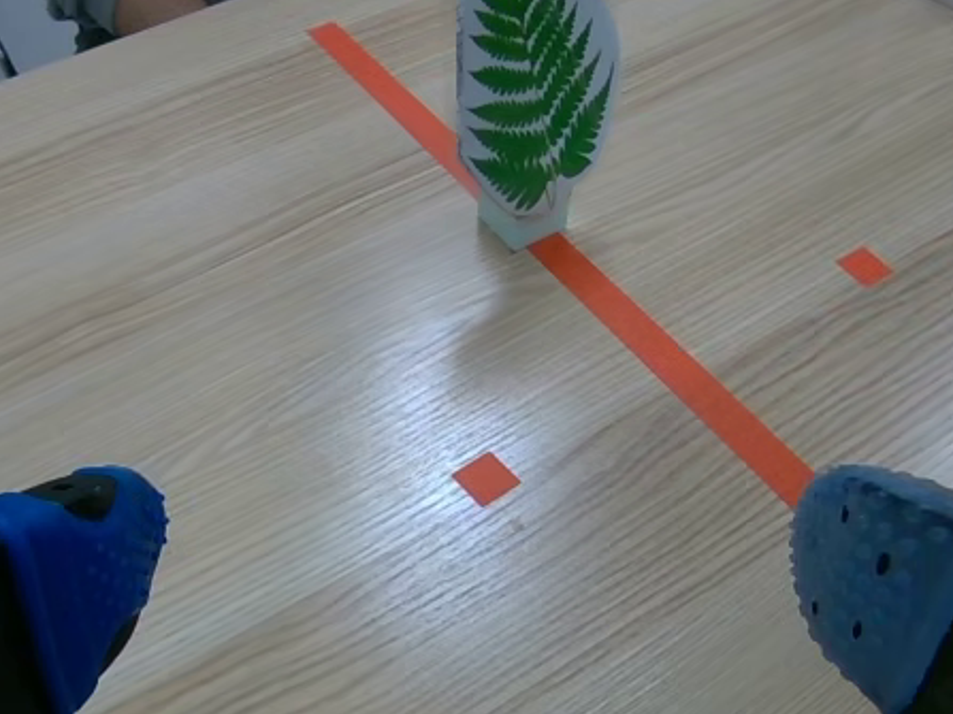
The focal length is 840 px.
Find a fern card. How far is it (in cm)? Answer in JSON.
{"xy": [540, 60], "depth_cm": 32.2}
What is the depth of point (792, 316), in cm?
38.0
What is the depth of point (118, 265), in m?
0.413
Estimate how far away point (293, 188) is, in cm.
43.7
